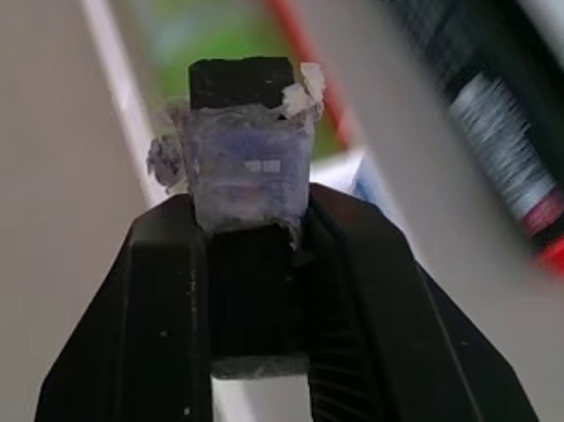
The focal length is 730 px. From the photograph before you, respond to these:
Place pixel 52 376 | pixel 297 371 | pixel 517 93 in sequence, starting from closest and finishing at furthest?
pixel 52 376 < pixel 297 371 < pixel 517 93

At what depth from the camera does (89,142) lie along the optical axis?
0.170 metres

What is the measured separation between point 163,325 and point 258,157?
0.025 m

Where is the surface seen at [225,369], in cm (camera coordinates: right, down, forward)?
(-0.7, 1.8, 8.7)

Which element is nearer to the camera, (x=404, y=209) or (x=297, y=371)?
(x=297, y=371)

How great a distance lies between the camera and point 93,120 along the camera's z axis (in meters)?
0.171

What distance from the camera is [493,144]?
154 mm

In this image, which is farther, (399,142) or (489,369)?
(399,142)

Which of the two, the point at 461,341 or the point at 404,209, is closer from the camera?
the point at 461,341

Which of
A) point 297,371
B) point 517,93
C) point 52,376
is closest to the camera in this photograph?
point 52,376

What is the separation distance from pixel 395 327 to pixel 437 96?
0.113 m

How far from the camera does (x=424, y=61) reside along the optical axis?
0.563ft

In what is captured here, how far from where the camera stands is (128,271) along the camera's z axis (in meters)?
0.075

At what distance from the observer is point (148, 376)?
0.207 feet

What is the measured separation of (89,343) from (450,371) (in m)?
0.033

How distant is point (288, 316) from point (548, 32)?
10.3cm

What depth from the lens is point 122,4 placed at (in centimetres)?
17.7

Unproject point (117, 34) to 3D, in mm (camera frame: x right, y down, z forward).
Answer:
(-41, -44, 176)

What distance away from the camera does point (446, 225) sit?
0.163 m

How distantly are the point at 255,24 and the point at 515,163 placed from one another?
0.064m

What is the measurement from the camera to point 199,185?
0.085 metres

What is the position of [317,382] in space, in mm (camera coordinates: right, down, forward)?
(4, 19, 84)

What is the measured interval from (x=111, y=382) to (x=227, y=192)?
2.9 cm
